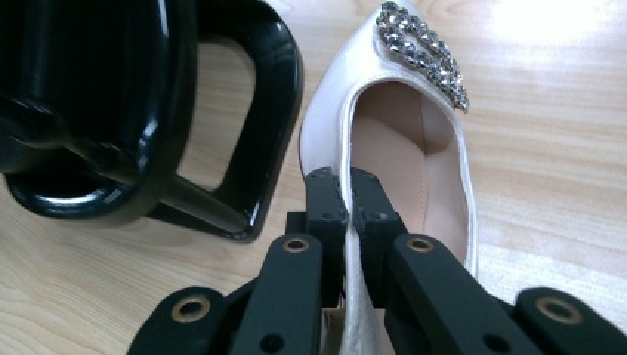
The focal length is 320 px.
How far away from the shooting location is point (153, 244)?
0.253 m

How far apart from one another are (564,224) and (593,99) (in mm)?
81

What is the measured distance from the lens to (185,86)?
0.136 metres

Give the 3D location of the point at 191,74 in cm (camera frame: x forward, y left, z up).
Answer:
(13.8, 5.2, 4.4)

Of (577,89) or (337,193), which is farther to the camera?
(577,89)

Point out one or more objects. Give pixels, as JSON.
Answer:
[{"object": "white shoe", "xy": [413, 139]}]

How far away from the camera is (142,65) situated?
0.134m

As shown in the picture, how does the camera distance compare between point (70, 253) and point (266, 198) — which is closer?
point (266, 198)

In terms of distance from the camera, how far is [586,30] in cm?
20.9

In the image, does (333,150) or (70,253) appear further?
(70,253)

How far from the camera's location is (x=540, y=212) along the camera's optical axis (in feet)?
0.583

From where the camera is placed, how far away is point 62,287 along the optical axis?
26.6 cm

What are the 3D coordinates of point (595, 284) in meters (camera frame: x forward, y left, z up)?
(0.158, -0.140, -0.053)

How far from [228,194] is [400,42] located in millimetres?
159

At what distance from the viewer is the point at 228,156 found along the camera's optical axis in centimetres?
26.3

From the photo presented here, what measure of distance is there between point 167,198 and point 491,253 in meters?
0.174

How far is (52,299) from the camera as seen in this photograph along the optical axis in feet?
0.871

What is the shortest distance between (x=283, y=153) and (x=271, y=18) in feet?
0.429
